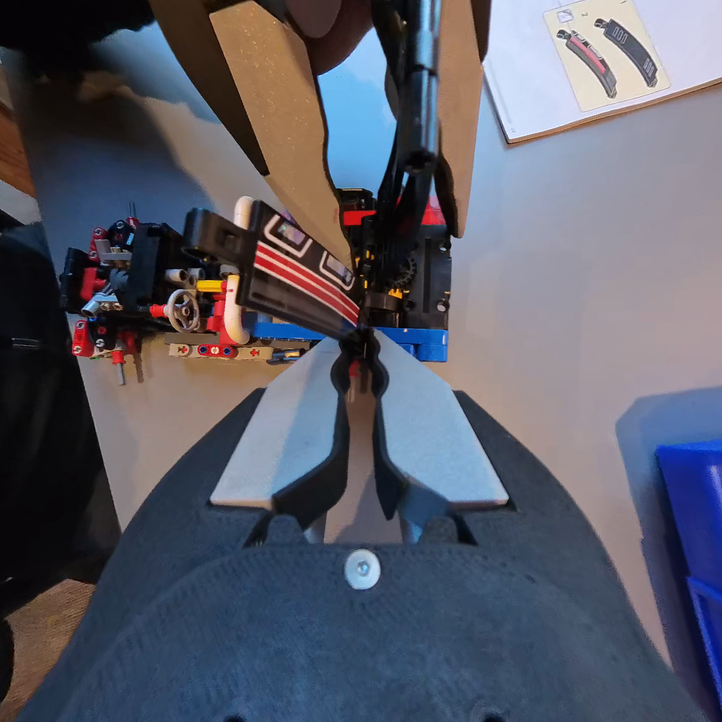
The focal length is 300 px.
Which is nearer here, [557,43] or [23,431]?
[557,43]

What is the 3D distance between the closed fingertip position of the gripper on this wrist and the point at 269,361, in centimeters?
7.2

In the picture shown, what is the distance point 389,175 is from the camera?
0.121m

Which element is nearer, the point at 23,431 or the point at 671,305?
the point at 671,305

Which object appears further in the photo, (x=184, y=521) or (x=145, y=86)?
(x=145, y=86)

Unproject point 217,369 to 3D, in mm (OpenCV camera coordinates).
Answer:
(-101, 6, 213)

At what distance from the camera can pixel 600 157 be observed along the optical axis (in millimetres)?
202

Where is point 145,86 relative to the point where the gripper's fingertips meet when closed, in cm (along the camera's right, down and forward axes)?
(-17.6, -21.1, 9.6)

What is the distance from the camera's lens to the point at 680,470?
0.466 ft

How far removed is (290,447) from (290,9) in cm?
14.5

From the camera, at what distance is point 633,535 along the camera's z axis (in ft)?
0.564

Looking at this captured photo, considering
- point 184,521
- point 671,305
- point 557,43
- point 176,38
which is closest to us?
point 184,521

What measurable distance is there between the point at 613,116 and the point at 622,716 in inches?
11.89

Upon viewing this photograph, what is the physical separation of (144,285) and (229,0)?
13.2 cm

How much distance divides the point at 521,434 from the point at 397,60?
186 mm

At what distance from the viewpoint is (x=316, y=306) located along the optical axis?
8.8cm

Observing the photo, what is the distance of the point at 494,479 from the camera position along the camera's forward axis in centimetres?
6.9

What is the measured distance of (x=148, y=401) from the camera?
21.5 cm

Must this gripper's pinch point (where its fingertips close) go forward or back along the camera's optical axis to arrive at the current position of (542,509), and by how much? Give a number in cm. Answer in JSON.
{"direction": "back", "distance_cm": 9.0}

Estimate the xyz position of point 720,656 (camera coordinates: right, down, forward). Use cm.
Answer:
(16.1, 13.2, 13.5)

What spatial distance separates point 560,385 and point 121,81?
41.1cm

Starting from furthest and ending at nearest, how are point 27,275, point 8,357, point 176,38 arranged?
point 27,275 → point 8,357 → point 176,38

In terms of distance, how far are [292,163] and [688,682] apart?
317 mm

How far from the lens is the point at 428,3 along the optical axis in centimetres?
5.8

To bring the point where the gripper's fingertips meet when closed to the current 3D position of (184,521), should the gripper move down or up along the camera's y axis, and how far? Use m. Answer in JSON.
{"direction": "down", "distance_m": 0.046}

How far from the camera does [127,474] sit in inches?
8.26

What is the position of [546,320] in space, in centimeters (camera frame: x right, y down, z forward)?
(11.8, -2.5, 19.3)
